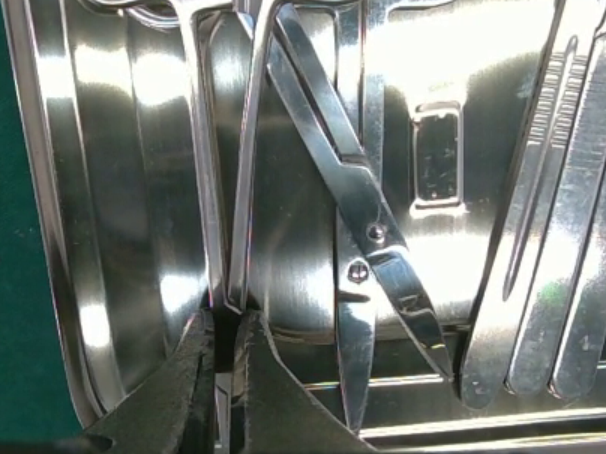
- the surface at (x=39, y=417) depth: 15.3cm.
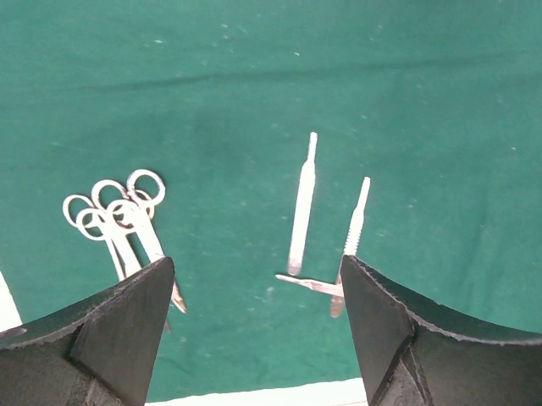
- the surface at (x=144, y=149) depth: 25.3cm.
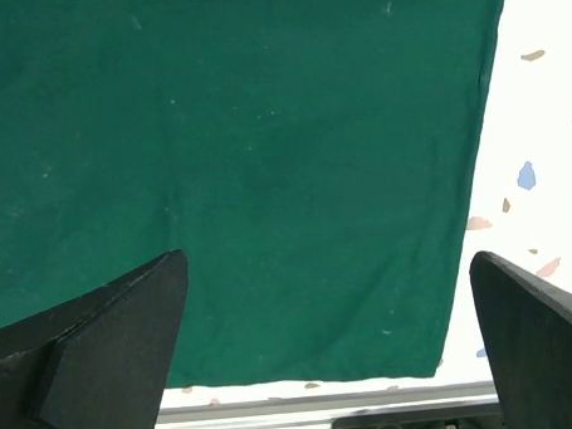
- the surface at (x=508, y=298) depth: 11.5cm.
